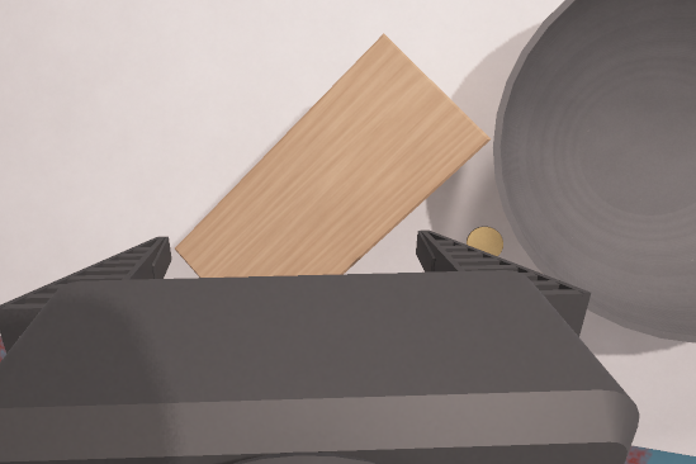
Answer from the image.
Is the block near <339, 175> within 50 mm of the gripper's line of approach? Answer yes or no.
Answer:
Yes.
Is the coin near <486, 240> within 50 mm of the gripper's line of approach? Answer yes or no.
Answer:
No.
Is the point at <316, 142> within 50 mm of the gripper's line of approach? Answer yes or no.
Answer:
Yes.
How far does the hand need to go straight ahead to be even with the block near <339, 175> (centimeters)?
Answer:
Roughly 4.6 cm.
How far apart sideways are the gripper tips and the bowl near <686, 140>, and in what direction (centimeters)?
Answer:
Right: 18.9 cm.
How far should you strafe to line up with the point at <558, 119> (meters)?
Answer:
Right: 0.133 m.
